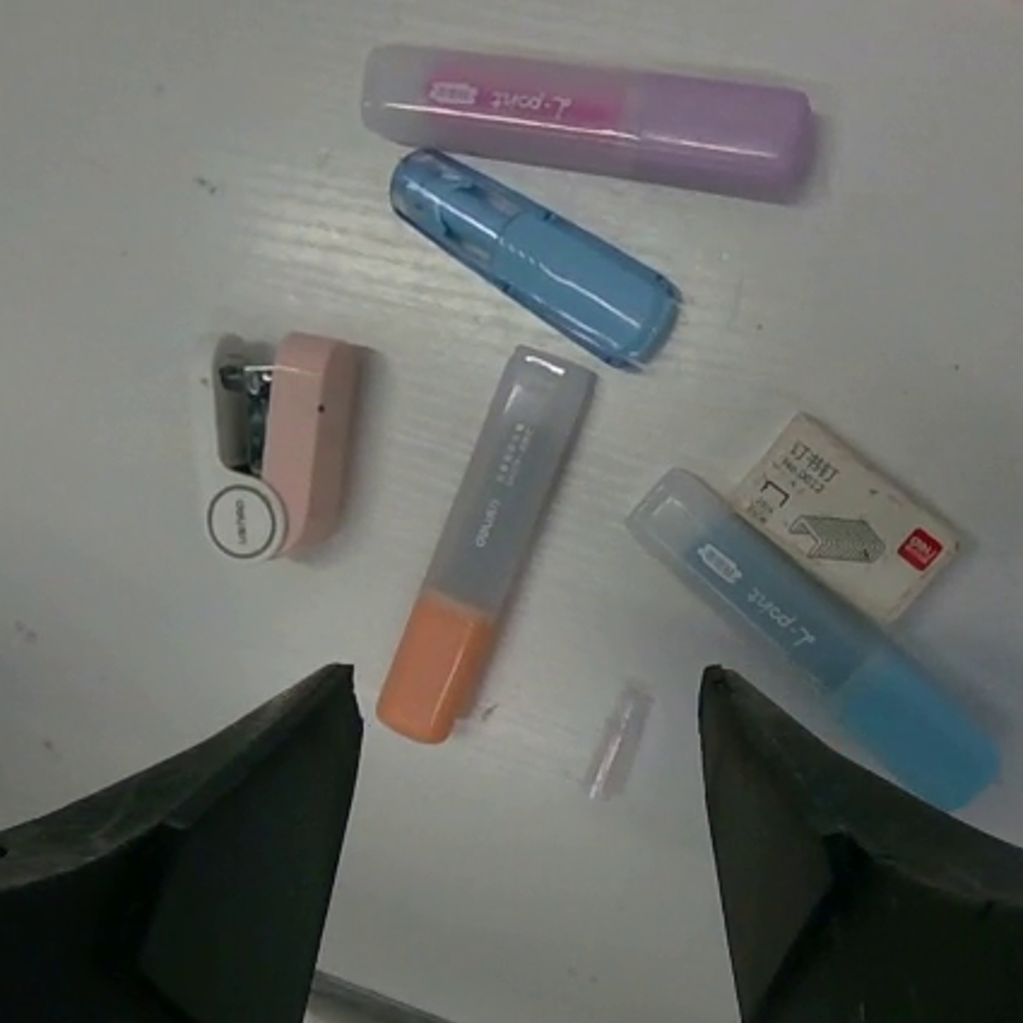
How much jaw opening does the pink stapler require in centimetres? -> ~3.9 centimeters
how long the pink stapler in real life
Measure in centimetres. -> ~6.2 centimeters
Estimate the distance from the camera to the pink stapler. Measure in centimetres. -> ~26.1 centimeters
